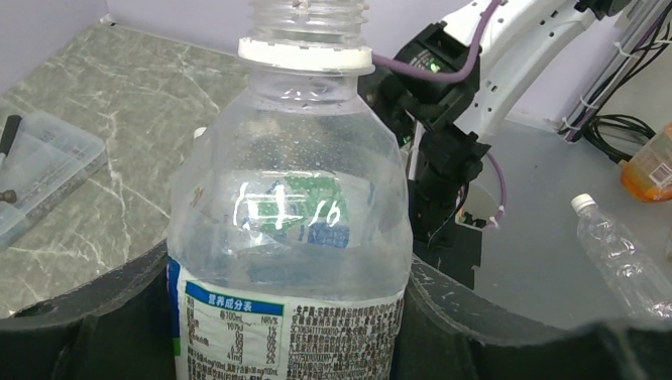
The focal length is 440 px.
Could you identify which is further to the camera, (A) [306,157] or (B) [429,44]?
(B) [429,44]

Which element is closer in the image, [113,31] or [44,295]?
[44,295]

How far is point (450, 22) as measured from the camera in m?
0.439

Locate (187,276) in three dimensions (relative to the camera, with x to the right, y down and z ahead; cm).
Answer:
(-3.1, 1.8, 8.8)

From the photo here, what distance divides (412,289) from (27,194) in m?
0.624

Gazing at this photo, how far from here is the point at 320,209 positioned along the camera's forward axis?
8.8cm

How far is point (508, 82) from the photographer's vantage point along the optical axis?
0.546 m

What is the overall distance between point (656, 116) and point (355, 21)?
113.3 centimetres

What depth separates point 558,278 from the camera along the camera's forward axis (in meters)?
0.653

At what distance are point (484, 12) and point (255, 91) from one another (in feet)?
1.322

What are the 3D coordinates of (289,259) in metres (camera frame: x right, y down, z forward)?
(-0.009, 0.014, 0.086)

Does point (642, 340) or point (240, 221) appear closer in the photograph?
point (642, 340)

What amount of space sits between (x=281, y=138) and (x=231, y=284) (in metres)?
0.031

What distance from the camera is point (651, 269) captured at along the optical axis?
0.638 m

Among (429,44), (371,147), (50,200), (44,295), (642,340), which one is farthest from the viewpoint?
(50,200)

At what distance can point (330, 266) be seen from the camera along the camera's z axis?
0.288ft

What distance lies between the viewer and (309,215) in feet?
0.286

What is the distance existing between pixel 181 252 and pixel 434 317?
52mm

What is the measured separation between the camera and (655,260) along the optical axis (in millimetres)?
703

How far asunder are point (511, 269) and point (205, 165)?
0.635 m

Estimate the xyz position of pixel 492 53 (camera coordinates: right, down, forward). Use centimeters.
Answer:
(15.3, -13.4, 43.3)

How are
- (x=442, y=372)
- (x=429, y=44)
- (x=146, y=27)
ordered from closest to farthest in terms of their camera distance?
(x=442, y=372) → (x=429, y=44) → (x=146, y=27)

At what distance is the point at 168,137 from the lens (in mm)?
708
